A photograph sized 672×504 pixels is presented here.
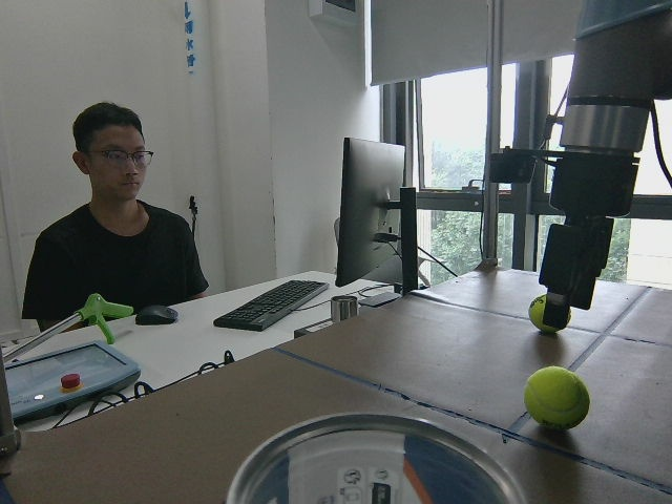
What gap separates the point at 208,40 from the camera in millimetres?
2528

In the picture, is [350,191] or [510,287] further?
[510,287]

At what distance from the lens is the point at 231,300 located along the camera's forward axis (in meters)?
1.472

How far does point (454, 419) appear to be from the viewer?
0.567 m

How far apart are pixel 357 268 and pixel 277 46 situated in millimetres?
1669

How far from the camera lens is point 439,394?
62.9cm

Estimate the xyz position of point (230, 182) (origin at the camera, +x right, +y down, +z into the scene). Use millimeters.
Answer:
(-570, -391, 2626)

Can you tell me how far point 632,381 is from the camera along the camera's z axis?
2.135 feet

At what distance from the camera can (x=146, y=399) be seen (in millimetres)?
632

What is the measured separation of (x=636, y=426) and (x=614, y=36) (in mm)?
409

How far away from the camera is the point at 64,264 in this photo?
1.321 metres

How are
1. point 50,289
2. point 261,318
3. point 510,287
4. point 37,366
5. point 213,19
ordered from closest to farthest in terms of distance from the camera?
point 37,366, point 510,287, point 261,318, point 50,289, point 213,19

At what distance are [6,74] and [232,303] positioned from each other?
1.629 meters

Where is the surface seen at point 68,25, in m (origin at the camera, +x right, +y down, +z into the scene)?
(-1.259, -1.079, 2.286)

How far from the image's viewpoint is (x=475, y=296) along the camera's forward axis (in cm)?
108.5

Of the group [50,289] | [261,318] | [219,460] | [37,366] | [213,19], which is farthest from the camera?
[213,19]

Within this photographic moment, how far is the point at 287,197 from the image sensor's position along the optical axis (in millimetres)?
2527

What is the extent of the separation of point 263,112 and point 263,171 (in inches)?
11.22

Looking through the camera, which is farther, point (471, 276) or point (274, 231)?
point (274, 231)

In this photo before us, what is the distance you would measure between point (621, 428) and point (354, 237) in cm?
65.4

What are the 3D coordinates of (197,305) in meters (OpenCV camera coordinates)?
(-0.409, 0.148, 1.443)

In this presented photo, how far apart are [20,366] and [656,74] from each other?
1090mm

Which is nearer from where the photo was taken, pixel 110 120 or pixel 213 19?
pixel 110 120
